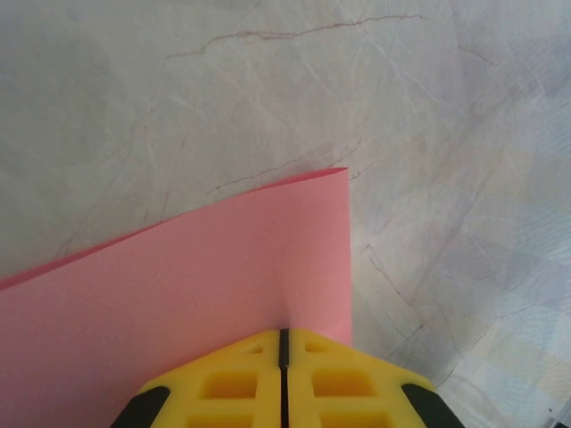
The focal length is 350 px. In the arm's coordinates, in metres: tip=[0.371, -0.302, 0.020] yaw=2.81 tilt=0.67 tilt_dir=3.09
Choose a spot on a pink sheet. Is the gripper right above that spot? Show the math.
Pink sheet: pixel (100, 320)
Going straight down, the gripper lands at: (281, 345)
Offset right in the picture ≈ -0.041 m
Offset up in the picture ≈ 0.024 m
Picture right, in the arm's axes = (cos(yaw), sin(yaw)) = (cos(2.81), sin(2.81)) = (-0.946, 0.326)
Picture up, in the arm's axes = (-sin(yaw), cos(yaw)) = (-0.326, -0.946)
Move = offset right × picture right + offset up × picture up = -0.041 × (-0.946, 0.326) + 0.024 × (-0.326, -0.946) = (0.031, -0.036) m
New position = tip + move = (0.371, -0.302) + (0.031, -0.036) = (0.402, -0.338) m
Length of the move = √(0.031² + (-0.036)²) = 0.048 m
Lined up (within 0.02 m)? 0.048 ≥ 0.02, so no
